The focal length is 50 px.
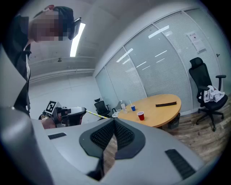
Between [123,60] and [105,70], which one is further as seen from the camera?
[105,70]

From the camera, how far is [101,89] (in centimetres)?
285.2

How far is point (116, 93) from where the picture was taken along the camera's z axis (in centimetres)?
211.8

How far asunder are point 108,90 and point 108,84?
1.044 ft

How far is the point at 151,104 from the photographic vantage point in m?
0.752

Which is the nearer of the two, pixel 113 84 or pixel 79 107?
pixel 79 107

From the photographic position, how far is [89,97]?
2737 millimetres

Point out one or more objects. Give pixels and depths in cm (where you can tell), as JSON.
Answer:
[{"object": "straw", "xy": [97, 115]}, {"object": "red cup", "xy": [141, 116], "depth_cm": 49.8}]

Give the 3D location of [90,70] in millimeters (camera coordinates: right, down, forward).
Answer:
(-1393, -1178, 2801)

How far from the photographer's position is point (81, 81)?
2.669m

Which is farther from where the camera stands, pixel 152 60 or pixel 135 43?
pixel 135 43

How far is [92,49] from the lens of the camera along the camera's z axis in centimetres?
233.9

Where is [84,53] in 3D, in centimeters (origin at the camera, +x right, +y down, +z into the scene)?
(-170.3, -206.6, 237.5)

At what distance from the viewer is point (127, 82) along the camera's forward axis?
1665 mm

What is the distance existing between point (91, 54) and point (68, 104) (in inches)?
114.93

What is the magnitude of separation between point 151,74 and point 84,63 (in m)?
3.487

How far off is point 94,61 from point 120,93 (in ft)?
7.572

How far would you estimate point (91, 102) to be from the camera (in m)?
2.724
